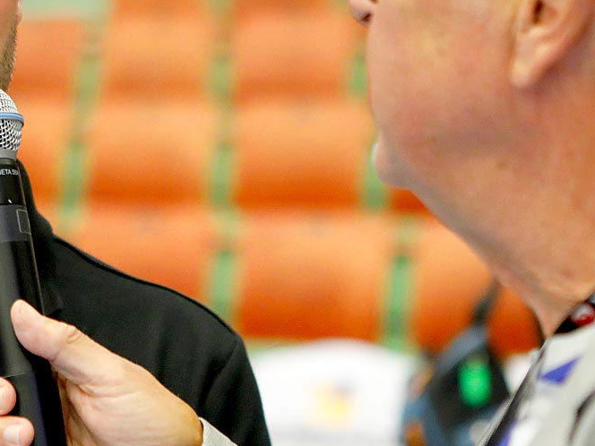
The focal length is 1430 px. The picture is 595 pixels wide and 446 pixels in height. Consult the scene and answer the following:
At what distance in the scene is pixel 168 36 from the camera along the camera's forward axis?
18.9ft

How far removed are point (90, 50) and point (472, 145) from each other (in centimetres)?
529

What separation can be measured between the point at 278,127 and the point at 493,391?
2.17 metres

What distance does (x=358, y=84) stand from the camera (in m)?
5.72

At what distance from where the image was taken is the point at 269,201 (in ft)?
16.8

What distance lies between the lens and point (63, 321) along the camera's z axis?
1.55 meters

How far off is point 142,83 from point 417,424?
2.93 meters

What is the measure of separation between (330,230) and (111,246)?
28.4 inches

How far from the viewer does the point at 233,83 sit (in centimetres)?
565

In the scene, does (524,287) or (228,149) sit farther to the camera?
(228,149)

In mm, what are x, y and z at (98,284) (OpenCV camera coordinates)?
(-227, 70, 1623)

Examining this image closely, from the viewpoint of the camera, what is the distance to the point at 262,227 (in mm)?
4735

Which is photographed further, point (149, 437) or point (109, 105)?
point (109, 105)

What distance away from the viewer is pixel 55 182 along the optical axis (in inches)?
205

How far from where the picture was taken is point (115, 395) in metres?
1.35

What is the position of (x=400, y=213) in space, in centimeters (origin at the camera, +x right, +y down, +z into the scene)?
(35, -3, 503)

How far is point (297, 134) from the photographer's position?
16.7ft

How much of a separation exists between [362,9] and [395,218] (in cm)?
362

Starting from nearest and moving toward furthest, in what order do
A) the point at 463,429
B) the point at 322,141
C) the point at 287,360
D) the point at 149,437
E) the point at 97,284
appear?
the point at 149,437 < the point at 97,284 < the point at 463,429 < the point at 287,360 < the point at 322,141

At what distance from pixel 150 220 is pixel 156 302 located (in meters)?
3.17

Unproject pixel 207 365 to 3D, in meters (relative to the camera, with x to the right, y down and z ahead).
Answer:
(-0.10, 0.16, 1.59)

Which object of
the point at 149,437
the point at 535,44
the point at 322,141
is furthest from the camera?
the point at 322,141

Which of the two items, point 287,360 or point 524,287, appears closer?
point 524,287
